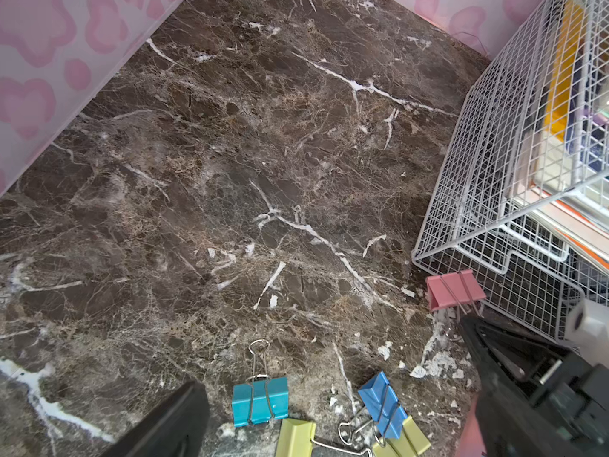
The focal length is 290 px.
To guide a person at the camera from the teal clip located at (259, 400) to the blue clip located at (383, 406), do I say go left or right?
Options: left | right
=> right
If the blue clip located at (383, 406) were moved to the opposite side of the gripper, would it then be to the right of the gripper from the camera's view?
Options: yes | no
=> no
